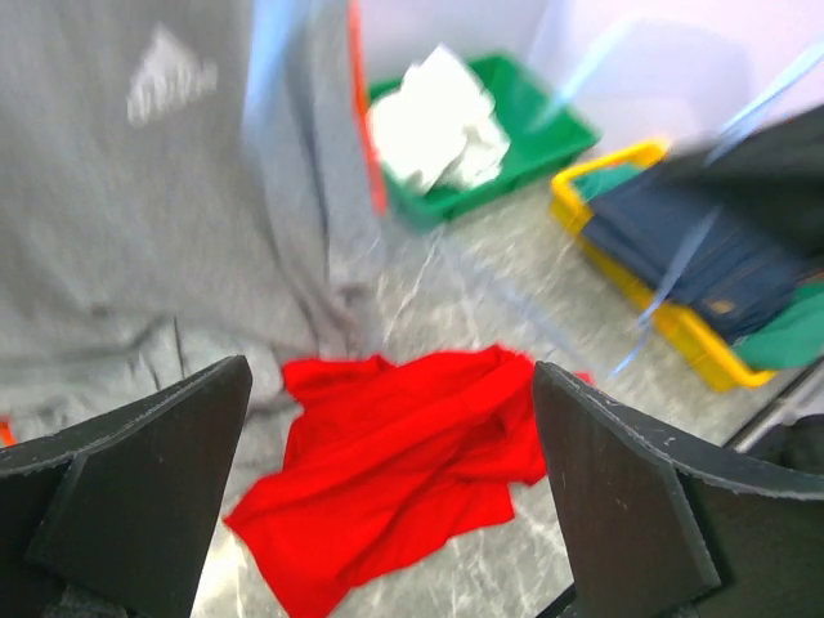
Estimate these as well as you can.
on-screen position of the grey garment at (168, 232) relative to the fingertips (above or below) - Above.
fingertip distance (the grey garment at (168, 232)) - 260 millimetres.
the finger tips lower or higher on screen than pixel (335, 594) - Higher.
